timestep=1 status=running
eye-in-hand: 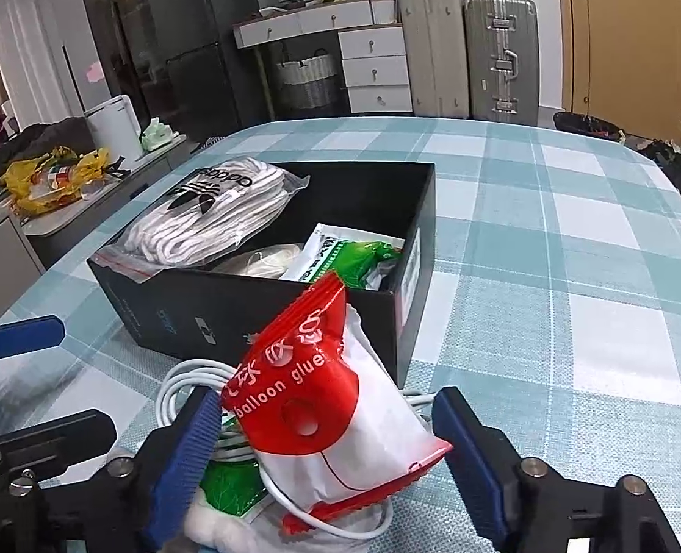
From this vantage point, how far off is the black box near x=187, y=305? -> About 17.0 centimeters
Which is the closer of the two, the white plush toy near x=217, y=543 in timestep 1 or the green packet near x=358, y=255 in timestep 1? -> The white plush toy
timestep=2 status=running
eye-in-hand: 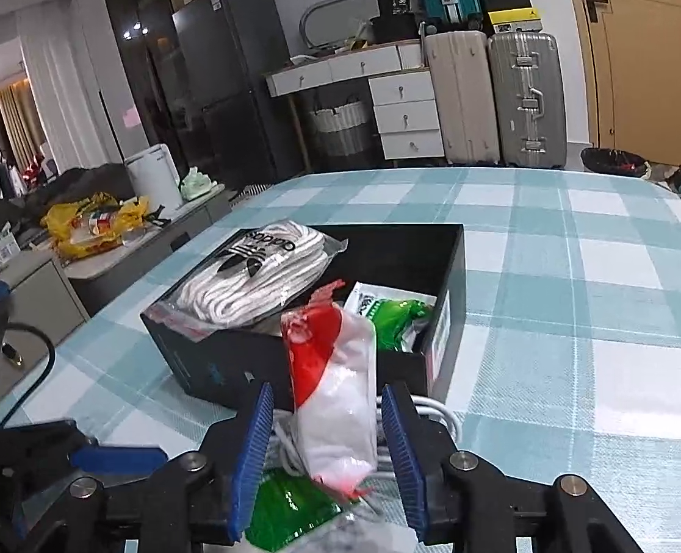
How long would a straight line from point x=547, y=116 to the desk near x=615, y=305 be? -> About 165.8 centimeters
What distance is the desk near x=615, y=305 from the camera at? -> About 23.1 centimeters
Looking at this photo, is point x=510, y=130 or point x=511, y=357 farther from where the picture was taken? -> Point x=510, y=130
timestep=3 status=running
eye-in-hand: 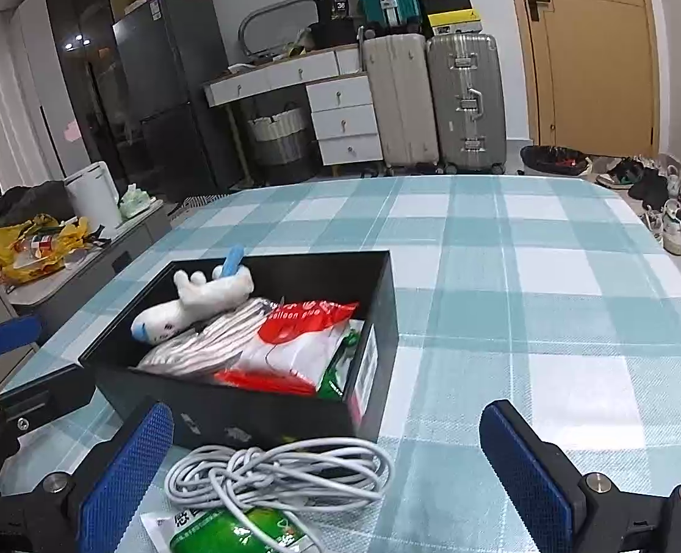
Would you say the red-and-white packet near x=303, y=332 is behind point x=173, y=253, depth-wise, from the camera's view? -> No
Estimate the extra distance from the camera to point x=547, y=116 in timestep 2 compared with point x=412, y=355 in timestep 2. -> About 132.9 centimeters
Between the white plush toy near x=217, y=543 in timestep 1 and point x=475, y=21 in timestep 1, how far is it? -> About 192.0 centimeters
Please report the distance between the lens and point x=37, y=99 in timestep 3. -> About 225.6 centimeters
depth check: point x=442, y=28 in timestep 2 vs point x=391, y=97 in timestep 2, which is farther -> Point x=391, y=97 in timestep 2
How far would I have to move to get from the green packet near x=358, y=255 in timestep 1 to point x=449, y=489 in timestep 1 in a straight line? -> About 12.9 centimeters
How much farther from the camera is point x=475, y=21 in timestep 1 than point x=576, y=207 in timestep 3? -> 95.6 centimeters
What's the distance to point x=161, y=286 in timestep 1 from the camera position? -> About 16.8 centimeters
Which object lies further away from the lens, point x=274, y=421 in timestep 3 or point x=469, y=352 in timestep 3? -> Point x=469, y=352 in timestep 3
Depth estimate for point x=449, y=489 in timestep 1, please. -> About 13.4 centimeters
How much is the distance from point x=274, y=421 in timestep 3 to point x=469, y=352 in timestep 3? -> About 14.8 centimeters
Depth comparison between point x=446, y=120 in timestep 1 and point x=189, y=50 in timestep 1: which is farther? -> Point x=189, y=50 in timestep 1
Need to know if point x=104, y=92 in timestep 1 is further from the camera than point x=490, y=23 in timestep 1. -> Yes
